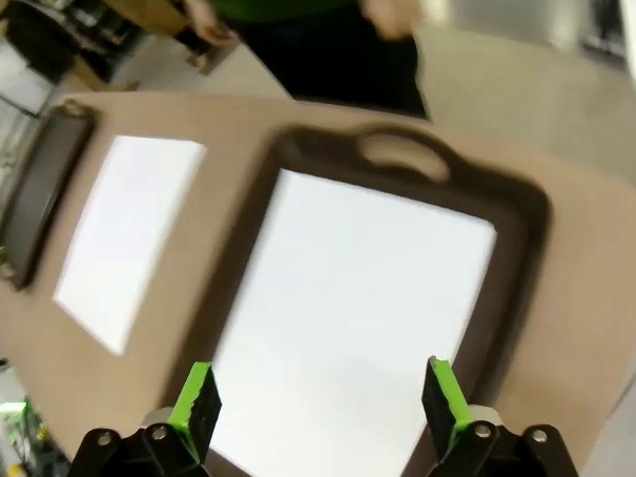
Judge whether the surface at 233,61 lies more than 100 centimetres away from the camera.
yes
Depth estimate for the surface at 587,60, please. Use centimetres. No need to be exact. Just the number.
115
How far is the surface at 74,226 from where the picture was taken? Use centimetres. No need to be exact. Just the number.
55
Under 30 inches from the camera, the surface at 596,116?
no
